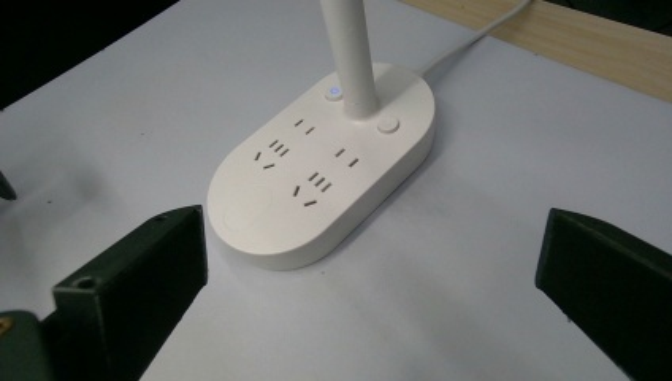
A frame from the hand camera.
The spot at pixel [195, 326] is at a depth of 0.219 m.
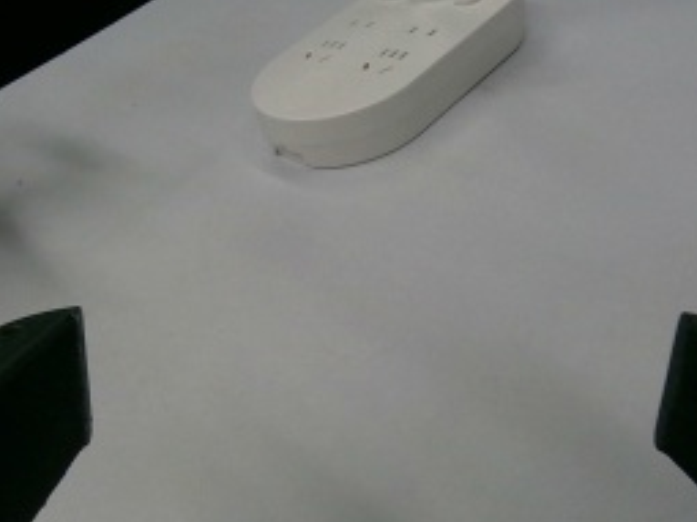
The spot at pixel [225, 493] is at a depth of 0.190 m.
